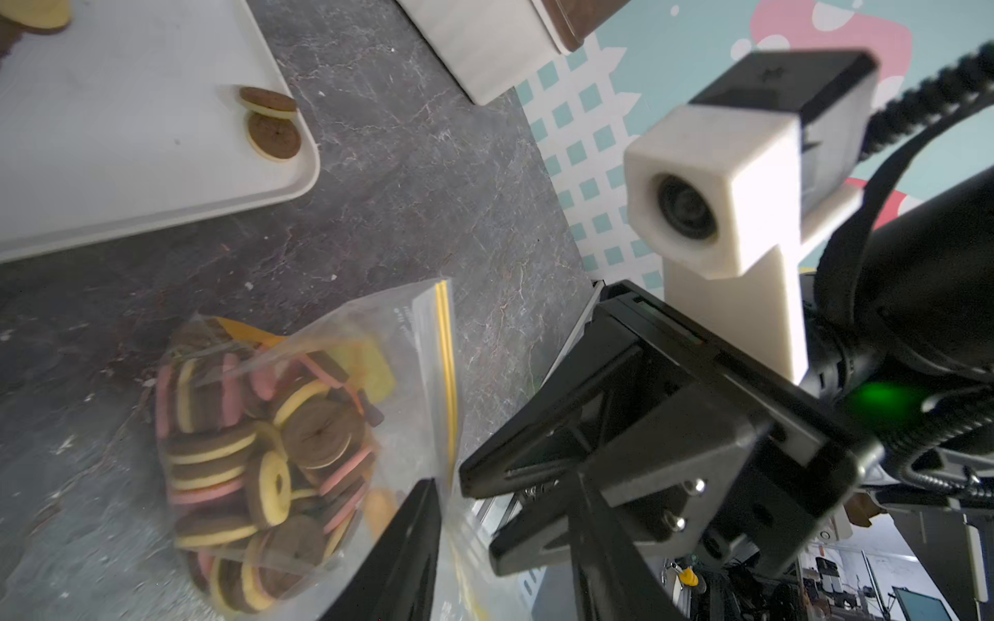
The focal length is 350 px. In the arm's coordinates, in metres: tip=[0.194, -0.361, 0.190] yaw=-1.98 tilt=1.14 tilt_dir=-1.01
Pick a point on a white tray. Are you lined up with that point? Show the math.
White tray: at (126, 149)
Spot straight below the gripper: (259, 472)
Error right in the picture ~ -0.097 m
Error up in the picture ~ 0.145 m
Picture right, in the arm's axes = (cos(yaw), sin(yaw)) = (cos(-1.98), sin(-1.98)) = (-0.398, -0.917)
Picture up, in the arm's axes = (-sin(yaw), cos(yaw)) = (0.917, -0.398)
Move = error right * picture right + error up * picture up = -0.097 * (-0.398, -0.917) + 0.145 * (0.917, -0.398) = (0.172, 0.031) m
Target = tip + move = (0.194, -0.361) + (0.172, 0.031) = (0.366, -0.330) m
Distance to move = sqrt(0.172**2 + 0.031**2) = 0.175 m
Lined up (within 0.02 m)? 0.175 >= 0.02, so no
